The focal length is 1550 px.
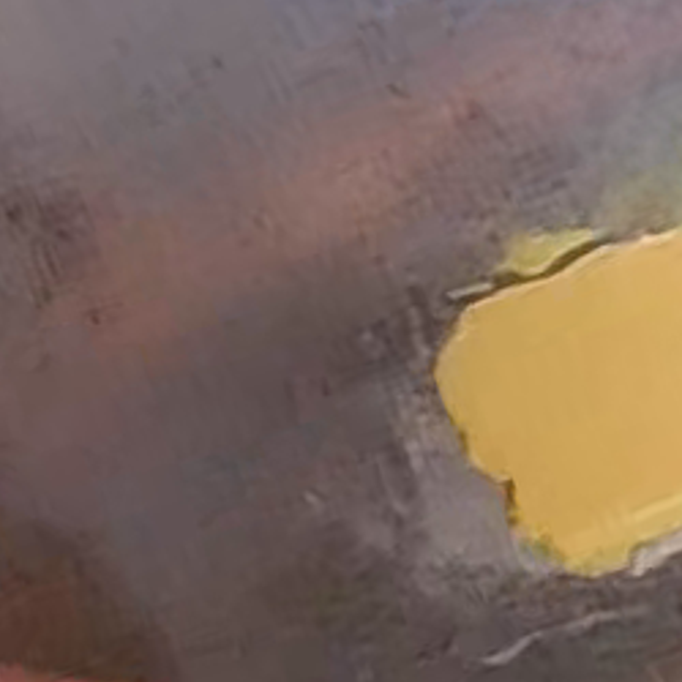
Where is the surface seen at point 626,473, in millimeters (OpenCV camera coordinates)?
(101, 47, 551)

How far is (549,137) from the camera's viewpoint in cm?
59.1

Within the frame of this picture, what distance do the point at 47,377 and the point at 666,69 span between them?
261mm

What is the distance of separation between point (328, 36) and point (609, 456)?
198mm

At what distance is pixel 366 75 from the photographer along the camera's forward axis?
601mm

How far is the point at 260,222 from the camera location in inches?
22.95

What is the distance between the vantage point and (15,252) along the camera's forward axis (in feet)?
1.889

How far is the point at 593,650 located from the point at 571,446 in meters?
0.070

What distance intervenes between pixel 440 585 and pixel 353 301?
4.17 inches

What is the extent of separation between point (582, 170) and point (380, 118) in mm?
81

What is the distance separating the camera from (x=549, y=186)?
1.915ft

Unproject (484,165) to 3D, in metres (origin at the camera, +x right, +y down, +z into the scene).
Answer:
(0.055, -0.067, 0.589)

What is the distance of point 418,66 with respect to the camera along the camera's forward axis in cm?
60.0

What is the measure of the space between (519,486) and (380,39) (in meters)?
0.185

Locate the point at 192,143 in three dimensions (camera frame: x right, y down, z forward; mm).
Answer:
(-56, -75, 594)

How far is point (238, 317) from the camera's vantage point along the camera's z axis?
0.573 metres

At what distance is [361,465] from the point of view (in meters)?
0.557

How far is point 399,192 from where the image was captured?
587mm
